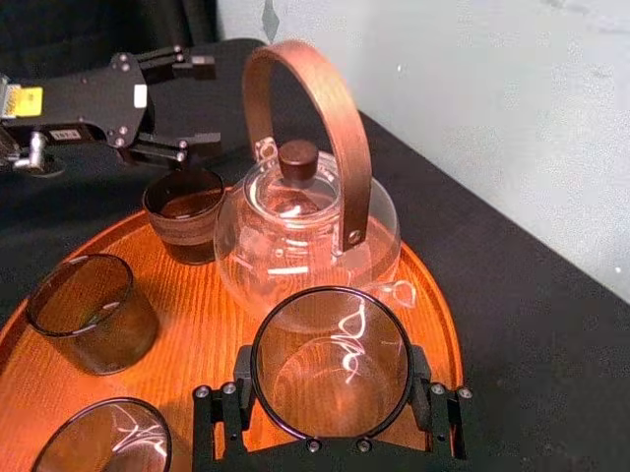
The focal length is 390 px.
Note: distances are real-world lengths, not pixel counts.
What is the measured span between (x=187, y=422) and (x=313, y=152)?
19.5 cm

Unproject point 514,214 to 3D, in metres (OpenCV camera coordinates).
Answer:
(0.191, -0.026, 0.374)

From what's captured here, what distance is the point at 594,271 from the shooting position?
1.063 ft

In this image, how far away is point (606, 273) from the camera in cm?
31.5

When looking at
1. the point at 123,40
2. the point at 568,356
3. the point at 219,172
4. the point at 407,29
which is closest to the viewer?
the point at 568,356

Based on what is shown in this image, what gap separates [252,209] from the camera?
0.27 metres

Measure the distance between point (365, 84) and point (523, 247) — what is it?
0.929ft

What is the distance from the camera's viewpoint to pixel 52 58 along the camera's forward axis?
0.76m

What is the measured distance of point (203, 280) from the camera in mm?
336

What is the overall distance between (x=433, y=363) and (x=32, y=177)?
18.87 inches

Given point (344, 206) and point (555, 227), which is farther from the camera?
point (555, 227)

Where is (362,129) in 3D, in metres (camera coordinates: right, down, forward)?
(0.023, -0.057, 0.197)

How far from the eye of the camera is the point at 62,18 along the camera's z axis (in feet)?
2.43

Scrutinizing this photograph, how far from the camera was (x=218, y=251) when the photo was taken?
289 millimetres

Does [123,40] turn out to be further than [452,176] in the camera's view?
Yes

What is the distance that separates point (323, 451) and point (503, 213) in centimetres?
33.4

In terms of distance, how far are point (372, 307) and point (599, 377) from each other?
198 millimetres

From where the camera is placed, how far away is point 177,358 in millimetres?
286

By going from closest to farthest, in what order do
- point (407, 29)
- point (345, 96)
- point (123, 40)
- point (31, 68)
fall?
point (345, 96) → point (407, 29) → point (31, 68) → point (123, 40)

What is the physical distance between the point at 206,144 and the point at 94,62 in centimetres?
71.7

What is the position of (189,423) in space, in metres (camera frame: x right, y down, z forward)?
(-0.084, 0.119, 0.253)

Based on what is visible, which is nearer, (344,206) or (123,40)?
(344,206)

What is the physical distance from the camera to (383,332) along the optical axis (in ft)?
0.61
